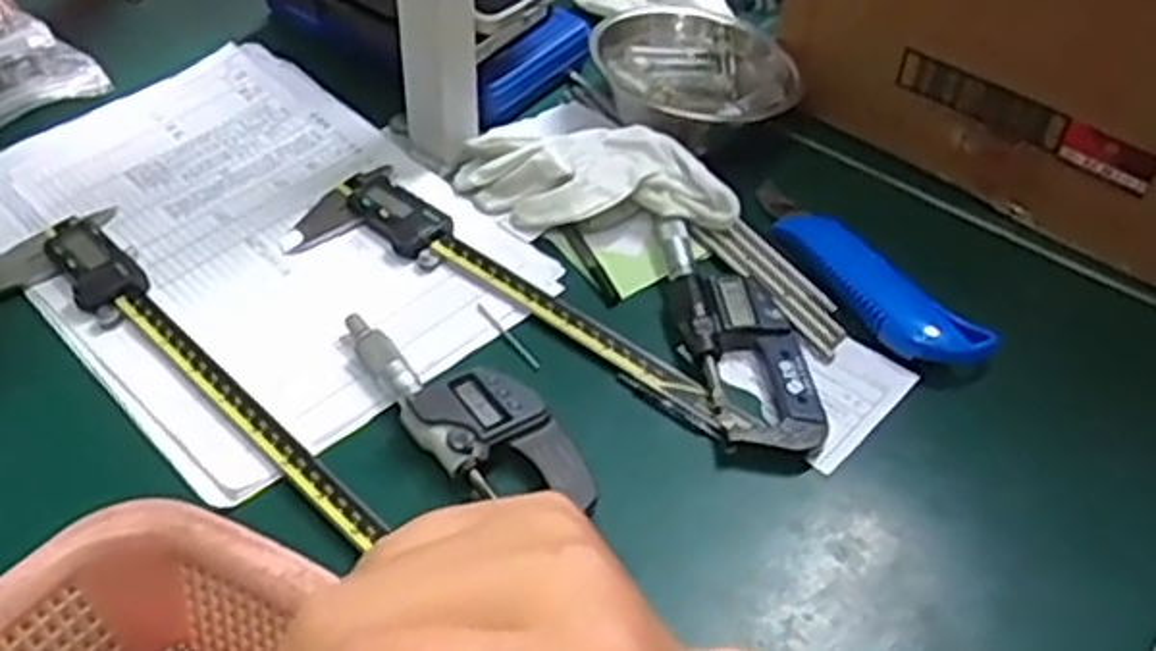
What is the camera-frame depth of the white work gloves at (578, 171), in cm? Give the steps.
Edges: (452, 185), (723, 182)
Actual size across the line of sight ≈ 15.3 cm
Size in the image = √((723 − 452)² + (185 − 182)²) = 271 px
Focal length ≈ 1090 px
Depth = focal length × actual size / size in the image = 1090 × 15.3 / 271 = 61.5 cm
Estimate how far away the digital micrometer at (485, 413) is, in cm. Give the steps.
Edges: (354, 351), (596, 495)
Actual size across the line of sight ≈ 13.4 cm
Size in the image = √((596 − 354)² + (495 − 351)²) = 282 px
Depth = focal length × actual size / size in the image = 1090 × 13.4 / 282 = 51.8 cm
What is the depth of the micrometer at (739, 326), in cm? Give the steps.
Edges: (681, 219), (784, 450)
Actual size across the line of sight ≈ 13.1 cm
Size in the image = √((784 − 681)² + (450 − 219)²) = 253 px
Depth = focal length × actual size / size in the image = 1090 × 13.1 / 253 = 56.4 cm
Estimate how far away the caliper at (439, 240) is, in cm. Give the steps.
Edges: (294, 227), (705, 397)
Actual size across the line of sight ≈ 23.4 cm
Size in the image = √((705 − 294)² + (397 − 227)²) = 445 px
Depth = focal length × actual size / size in the image = 1090 × 23.4 / 445 = 57.3 cm
